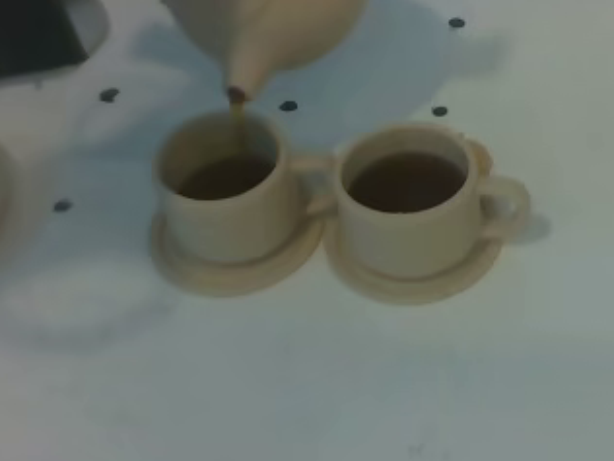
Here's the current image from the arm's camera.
Q1. Under 80 cm from the camera, the point at (502, 391)?
A1. yes

Q2. How far away does the point at (284, 294) sit from the point where this was shot? [cm]
A2. 43.1 cm

Q3. Give an estimate of the distance between the point at (306, 257) and the point at (181, 335). [cm]
A3. 5.4 cm

Q4. When you look at this photo, can you tell me which of the two, the point at (306, 257) or the point at (498, 30), is positioned farther away from the camera that took it?
A4. the point at (498, 30)

Q5. What distance is the point at (181, 335) from the camera at? [cm]
A5. 42.6 cm

Q6. So how far away from us is the point at (467, 440) in this picture? [cm]
A6. 37.6 cm

Q7. Tell me the distance between the camera and the point at (185, 284). [cm]
A7. 44.1 cm

